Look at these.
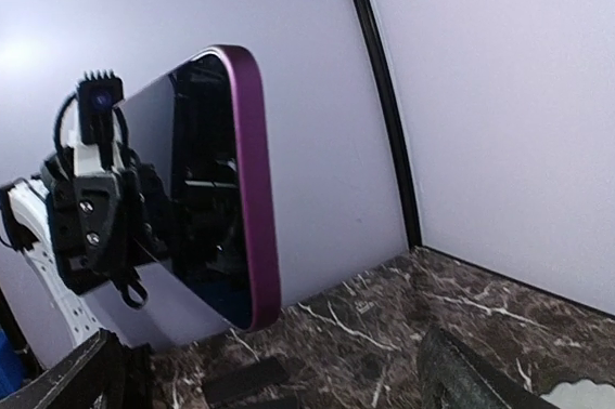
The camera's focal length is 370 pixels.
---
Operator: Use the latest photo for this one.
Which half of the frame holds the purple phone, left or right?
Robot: left
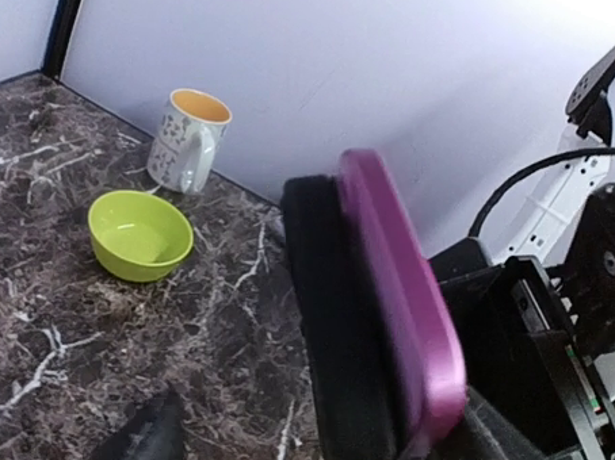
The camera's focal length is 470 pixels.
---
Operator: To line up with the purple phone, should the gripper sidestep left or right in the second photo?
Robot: right
